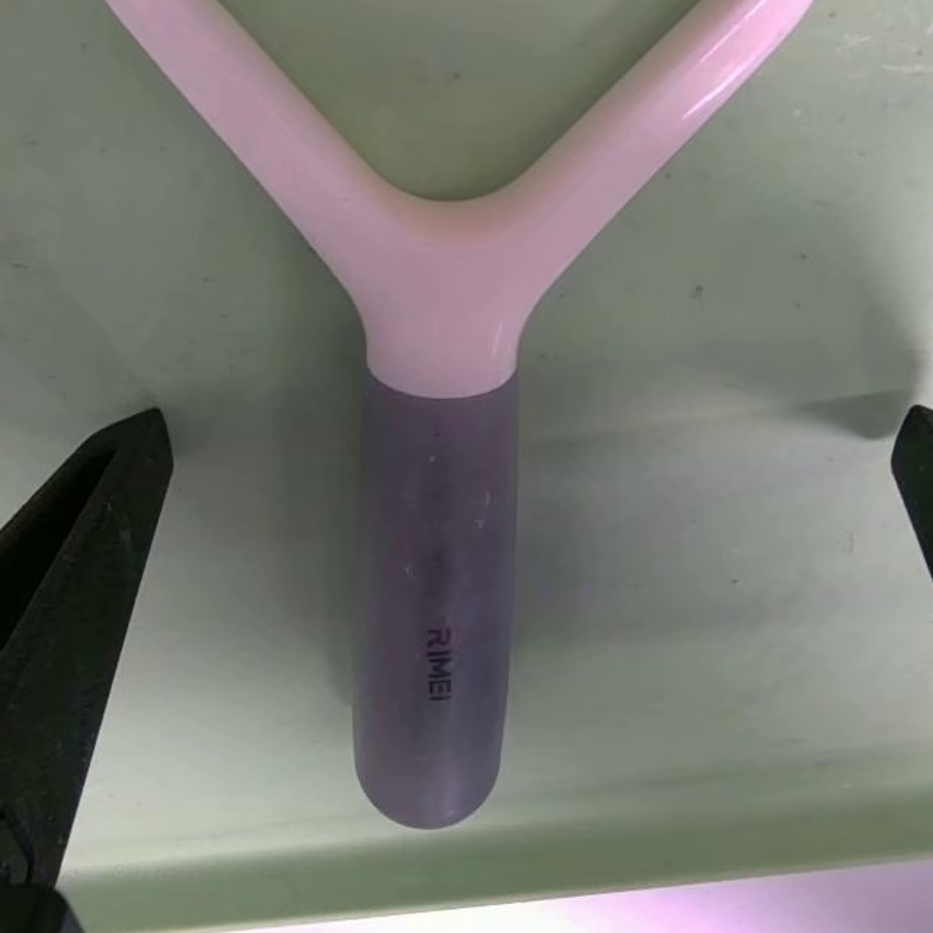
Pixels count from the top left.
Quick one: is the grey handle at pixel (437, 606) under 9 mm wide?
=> No.
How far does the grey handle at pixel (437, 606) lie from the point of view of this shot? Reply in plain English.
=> Roughly 120 mm.
